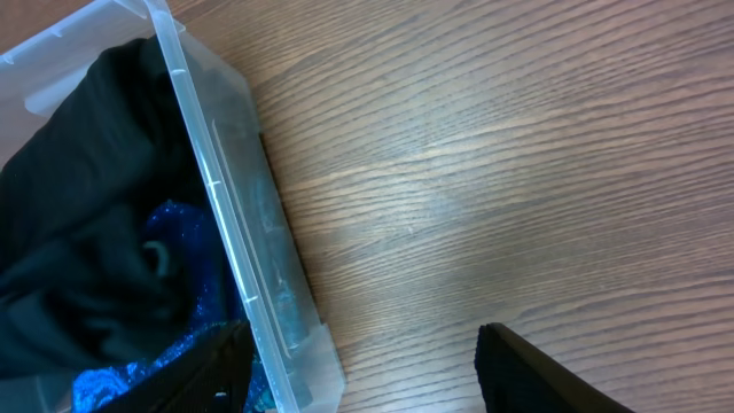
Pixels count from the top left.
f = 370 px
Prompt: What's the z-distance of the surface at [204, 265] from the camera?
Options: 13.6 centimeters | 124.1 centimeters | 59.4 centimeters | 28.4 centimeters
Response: 28.4 centimeters

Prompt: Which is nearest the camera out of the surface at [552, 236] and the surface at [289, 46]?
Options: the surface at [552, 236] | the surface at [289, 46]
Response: the surface at [552, 236]

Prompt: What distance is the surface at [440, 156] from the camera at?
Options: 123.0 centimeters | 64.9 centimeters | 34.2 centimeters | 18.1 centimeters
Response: 34.2 centimeters

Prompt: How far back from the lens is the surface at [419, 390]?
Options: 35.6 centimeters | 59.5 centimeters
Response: 35.6 centimeters

